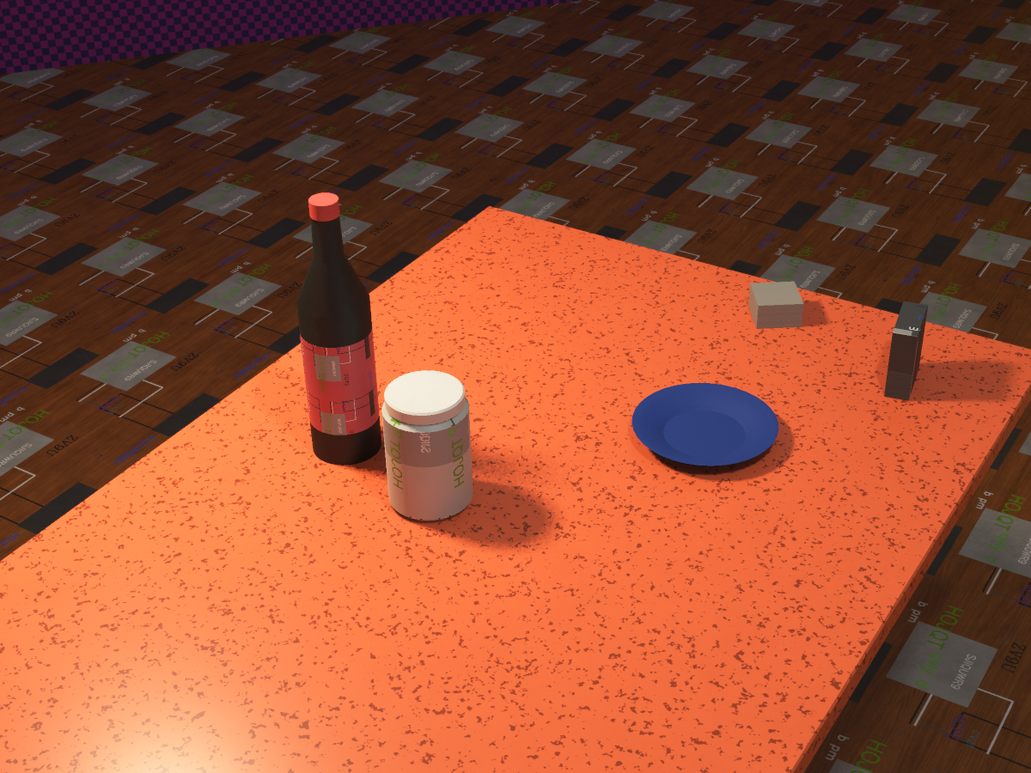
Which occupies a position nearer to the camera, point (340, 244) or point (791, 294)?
point (340, 244)

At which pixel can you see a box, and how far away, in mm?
[905, 350], 1724 mm

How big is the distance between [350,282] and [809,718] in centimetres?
62.5

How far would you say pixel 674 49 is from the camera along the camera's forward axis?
4739 millimetres

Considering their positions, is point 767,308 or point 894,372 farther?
point 767,308

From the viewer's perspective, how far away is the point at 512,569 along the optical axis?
1.52 m

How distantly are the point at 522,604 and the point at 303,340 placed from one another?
0.37 meters

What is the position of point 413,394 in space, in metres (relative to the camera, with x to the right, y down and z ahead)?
(-0.102, 0.008, 1.543)

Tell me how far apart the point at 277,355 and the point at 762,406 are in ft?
5.78

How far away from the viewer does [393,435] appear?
5.053ft

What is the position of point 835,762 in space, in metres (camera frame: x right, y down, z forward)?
(0.478, 0.561, 2.304)

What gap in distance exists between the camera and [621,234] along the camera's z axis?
3.73m

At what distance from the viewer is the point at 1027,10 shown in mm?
4961

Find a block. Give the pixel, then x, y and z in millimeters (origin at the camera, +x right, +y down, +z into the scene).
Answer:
[776,305], at (317, -99, 1879)

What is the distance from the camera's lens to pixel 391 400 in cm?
153.5

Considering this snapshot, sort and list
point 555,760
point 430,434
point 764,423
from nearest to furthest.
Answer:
point 555,760 < point 430,434 < point 764,423

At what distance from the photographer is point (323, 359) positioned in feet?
5.26

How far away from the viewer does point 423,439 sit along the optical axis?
5.007 feet

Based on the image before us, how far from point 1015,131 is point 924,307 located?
104.16 inches
